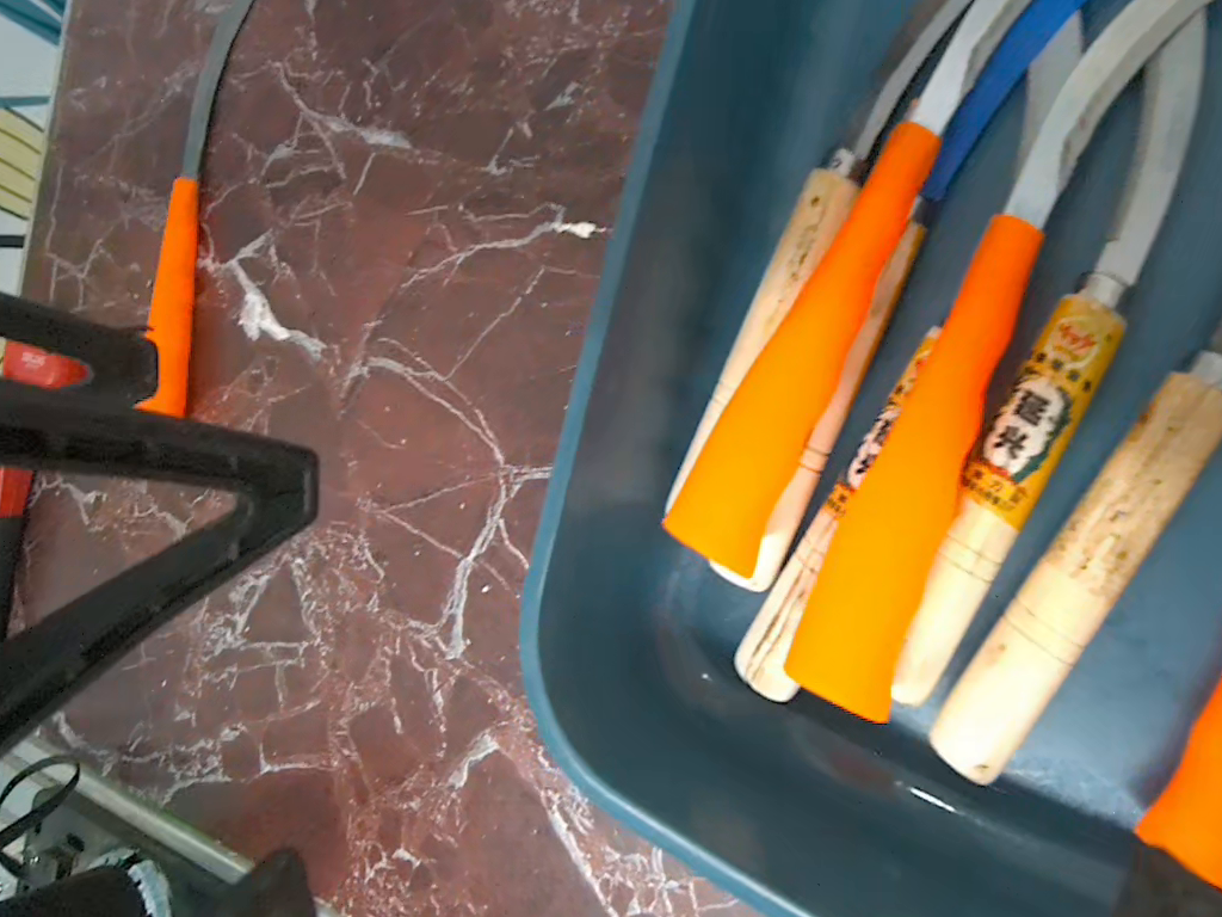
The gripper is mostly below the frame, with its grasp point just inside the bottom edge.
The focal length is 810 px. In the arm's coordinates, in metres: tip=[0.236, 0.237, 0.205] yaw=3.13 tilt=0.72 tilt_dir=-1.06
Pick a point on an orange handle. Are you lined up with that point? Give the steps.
Orange handle: at (844, 653)
Where the gripper would land if lowered straight down: (928, 688)
Offset right in the image: about -0.019 m
Offset up in the image: about 0.012 m
Image right, in the arm's axes = (cos(yaw), sin(yaw)) = (cos(3.13), sin(3.13)) = (-1.000, 0.012)
Image up, in the arm's axes = (-sin(yaw), cos(yaw)) = (-0.012, -1.000)
Move = offset right * image right + offset up * image up = -0.019 * (-1.000, 0.012) + 0.012 * (-0.012, -1.000) = (0.019, -0.012) m
New position = tip + move = (0.236, 0.237) + (0.019, -0.012) = (0.255, 0.225) m
Distance to move = sqrt(0.019^2 + (-0.012)^2) = 0.022 m
Lined up (within 0.02 m)? 0.022 >= 0.02, so no
